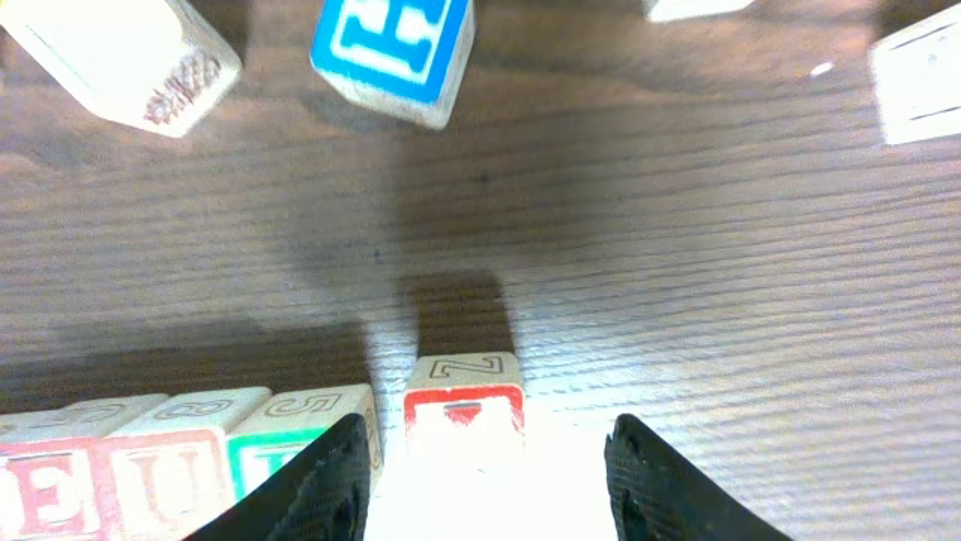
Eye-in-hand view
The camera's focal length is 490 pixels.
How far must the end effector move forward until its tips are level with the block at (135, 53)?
4.8 centimeters.

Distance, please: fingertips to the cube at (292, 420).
5.7 centimeters.

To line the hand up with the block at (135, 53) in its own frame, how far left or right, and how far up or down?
Left 7.8 centimeters; up 6.8 centimeters.

